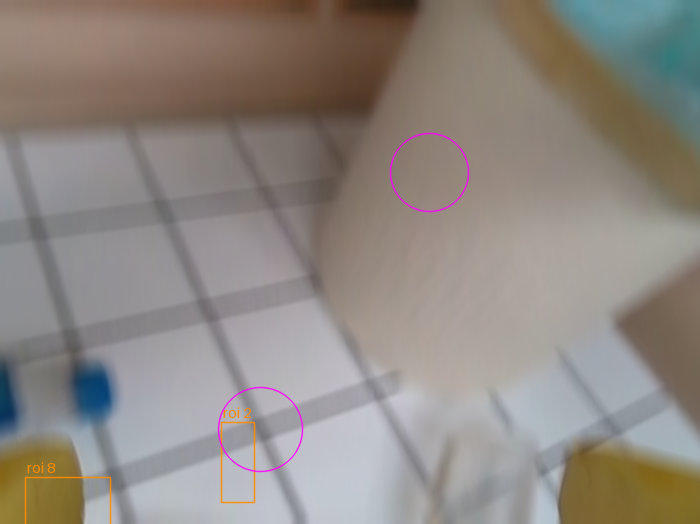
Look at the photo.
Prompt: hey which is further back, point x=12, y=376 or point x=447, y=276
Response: Point x=447, y=276.

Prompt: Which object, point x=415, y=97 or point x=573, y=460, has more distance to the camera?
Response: Point x=415, y=97.

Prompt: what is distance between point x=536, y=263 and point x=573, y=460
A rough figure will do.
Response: 11 in.

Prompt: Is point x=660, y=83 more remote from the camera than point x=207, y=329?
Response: No.

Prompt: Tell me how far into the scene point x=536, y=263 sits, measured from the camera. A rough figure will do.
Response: 14 in.

